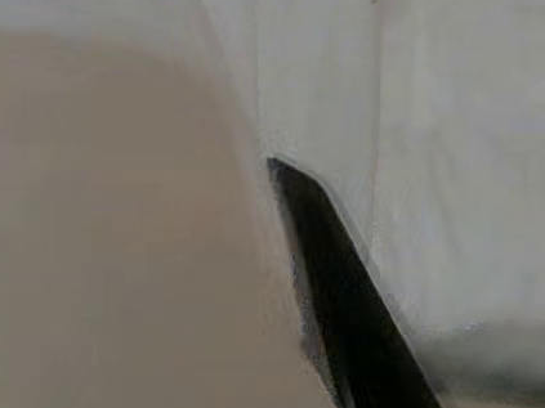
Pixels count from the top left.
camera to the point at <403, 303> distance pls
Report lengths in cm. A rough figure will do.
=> 51 cm or so.
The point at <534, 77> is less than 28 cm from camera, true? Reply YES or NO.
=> NO
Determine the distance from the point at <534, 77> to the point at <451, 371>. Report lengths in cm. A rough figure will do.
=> Roughly 19 cm.
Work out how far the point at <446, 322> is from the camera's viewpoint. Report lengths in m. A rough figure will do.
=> Depth: 0.53 m.
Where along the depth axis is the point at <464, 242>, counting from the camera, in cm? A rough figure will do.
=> The depth is 52 cm.
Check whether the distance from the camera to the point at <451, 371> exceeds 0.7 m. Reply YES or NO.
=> NO
